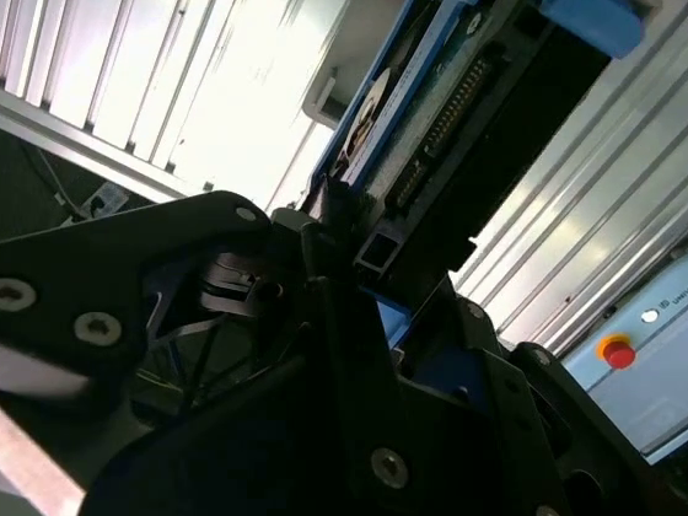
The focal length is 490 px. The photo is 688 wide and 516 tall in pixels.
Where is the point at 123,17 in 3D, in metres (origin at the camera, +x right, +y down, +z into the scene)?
(-0.184, -0.201, 0.404)

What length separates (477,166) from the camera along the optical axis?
10.3cm

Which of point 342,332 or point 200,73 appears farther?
point 200,73

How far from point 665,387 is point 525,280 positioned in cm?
21.7

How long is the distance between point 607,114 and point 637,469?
1.401ft

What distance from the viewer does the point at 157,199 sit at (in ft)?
1.585

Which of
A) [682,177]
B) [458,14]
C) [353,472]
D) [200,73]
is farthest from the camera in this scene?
[682,177]

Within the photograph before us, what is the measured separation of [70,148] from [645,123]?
0.534m

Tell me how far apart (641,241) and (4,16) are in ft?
2.067

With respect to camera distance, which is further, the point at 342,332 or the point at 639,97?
the point at 639,97

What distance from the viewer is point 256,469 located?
2.52 inches

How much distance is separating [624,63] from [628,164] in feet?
0.310

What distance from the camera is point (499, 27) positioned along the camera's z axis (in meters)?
0.093

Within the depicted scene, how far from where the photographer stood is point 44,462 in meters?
0.061

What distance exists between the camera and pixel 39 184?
1.355m

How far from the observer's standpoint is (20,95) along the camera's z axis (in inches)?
17.16

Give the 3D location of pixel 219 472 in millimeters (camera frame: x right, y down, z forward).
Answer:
(-16, 27, 62)

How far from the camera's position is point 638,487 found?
0.087 m

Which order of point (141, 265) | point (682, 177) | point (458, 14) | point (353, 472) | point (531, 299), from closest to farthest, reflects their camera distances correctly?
point (353, 472) < point (141, 265) < point (458, 14) < point (682, 177) < point (531, 299)

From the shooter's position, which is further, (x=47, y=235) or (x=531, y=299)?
(x=531, y=299)

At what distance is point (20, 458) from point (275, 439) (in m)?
0.033

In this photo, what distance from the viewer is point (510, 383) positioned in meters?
0.095

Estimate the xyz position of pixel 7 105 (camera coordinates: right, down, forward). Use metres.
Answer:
(-0.306, -0.139, 0.439)
